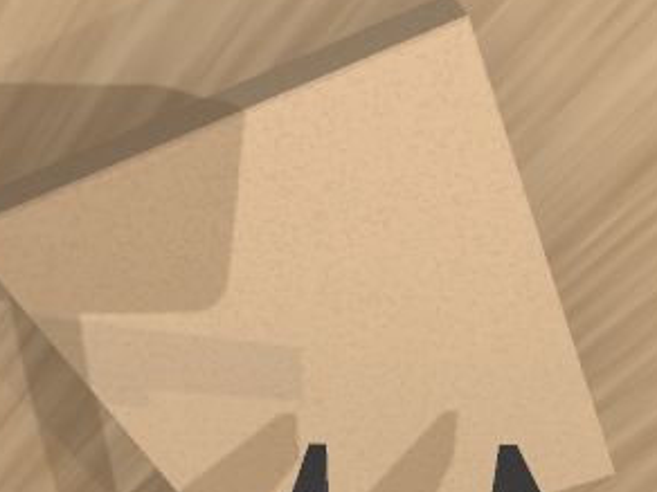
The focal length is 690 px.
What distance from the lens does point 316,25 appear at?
14.8cm

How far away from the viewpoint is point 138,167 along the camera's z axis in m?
0.140

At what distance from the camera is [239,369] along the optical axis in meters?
0.167

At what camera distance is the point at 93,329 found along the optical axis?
0.160 meters

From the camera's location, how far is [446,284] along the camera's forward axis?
154mm

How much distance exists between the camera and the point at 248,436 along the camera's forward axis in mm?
178

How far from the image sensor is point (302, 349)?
16.4cm

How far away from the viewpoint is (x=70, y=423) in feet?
0.678

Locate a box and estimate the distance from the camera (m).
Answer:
(311, 290), 0.155 m
